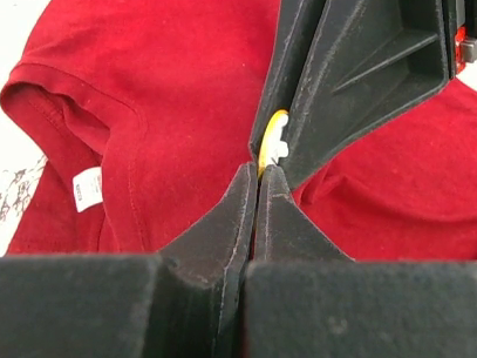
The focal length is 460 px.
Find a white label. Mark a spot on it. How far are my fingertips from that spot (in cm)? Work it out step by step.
Where the fingertips would meet: at (263, 177), depth ≈ 14.9 cm
White label: at (88, 183), depth ≈ 30.7 cm
Ahead = object depth − fingertip depth = 30.7 − 14.9 = 15.8 cm
Right of the fingertips ≈ -12.5 cm
Down from the fingertips ≈ 2.4 cm
Total distance = √(ahead² + right² + down²) = √(15.8² + (-12.5)² + 2.4²) = 20.3 cm
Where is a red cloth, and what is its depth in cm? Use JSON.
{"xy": [137, 78], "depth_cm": 34.8}
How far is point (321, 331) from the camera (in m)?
0.031
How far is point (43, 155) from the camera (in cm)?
30.6
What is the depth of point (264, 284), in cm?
3.3
